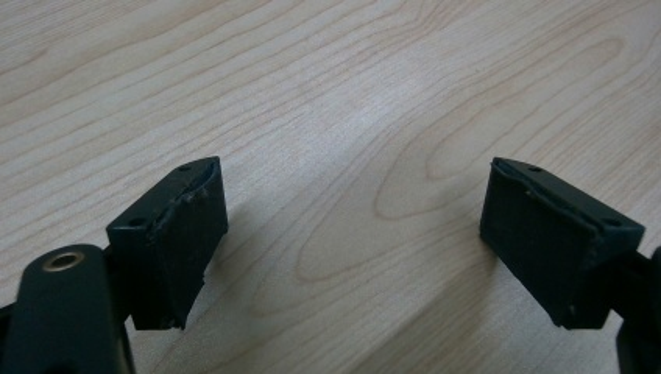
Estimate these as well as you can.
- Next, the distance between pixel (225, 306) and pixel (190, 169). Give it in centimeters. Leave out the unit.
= 3.9
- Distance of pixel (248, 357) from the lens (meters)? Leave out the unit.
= 0.088
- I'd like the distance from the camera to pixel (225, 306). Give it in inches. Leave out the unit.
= 3.7
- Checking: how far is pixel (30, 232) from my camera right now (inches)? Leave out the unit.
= 4.0
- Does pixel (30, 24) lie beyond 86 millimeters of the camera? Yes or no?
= yes
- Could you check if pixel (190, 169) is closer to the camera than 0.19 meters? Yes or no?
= yes
